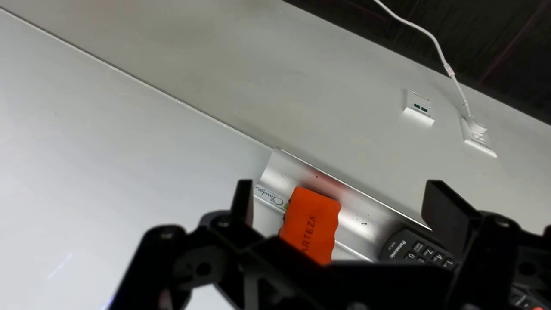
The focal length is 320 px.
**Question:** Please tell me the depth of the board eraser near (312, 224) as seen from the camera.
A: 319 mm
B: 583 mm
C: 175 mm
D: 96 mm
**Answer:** A

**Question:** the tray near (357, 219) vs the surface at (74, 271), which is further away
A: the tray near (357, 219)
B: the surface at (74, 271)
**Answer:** A

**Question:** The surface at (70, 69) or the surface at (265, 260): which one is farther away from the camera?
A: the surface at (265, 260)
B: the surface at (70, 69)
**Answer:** B

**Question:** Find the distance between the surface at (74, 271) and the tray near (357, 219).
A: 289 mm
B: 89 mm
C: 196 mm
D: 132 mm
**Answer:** A

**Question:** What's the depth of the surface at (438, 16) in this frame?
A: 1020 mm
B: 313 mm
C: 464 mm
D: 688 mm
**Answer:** A

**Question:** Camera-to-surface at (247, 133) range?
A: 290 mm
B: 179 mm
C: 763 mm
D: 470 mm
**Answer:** D

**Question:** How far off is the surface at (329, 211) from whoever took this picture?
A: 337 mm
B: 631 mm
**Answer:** A

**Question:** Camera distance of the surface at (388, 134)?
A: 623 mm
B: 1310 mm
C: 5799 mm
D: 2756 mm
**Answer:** A

